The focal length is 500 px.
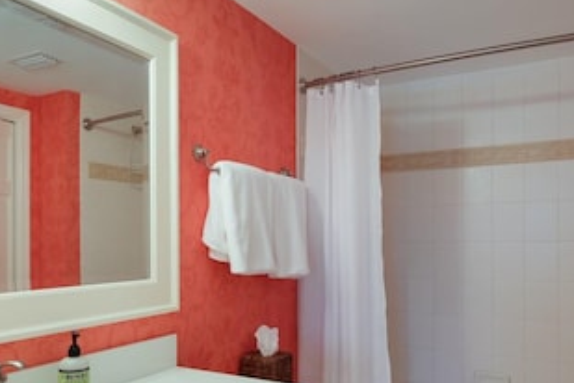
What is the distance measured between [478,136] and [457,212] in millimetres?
407

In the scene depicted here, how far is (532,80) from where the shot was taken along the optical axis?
2.61m

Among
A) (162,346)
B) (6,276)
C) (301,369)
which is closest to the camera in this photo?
(6,276)

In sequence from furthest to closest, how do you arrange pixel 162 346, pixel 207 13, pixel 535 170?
pixel 535 170 → pixel 207 13 → pixel 162 346

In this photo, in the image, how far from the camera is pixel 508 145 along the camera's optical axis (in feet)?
8.60

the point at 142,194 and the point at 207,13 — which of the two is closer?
the point at 142,194

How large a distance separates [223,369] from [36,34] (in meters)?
1.16

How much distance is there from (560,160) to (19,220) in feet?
7.84

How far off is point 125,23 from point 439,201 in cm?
191

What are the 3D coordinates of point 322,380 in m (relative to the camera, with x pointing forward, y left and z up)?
(2.05, -0.15, -0.81)

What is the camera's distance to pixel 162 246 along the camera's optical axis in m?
1.46

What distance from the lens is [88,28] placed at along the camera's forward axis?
129 centimetres

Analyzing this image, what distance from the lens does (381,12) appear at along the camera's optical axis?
1981mm

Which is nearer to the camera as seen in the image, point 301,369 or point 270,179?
point 270,179

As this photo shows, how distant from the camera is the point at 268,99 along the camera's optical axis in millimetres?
2073

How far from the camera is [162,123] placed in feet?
4.91

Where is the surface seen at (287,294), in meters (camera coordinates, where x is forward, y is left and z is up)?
(2.12, 0.00, -0.45)

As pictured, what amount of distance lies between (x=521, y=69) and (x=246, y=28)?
1.49m

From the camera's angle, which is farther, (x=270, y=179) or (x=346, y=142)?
(x=346, y=142)

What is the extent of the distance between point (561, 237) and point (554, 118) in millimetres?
582

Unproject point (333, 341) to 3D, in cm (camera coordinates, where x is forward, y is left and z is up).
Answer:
(204, -19, -64)

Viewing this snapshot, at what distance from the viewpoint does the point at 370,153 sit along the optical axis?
2.11m

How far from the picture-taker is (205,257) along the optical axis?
1635mm
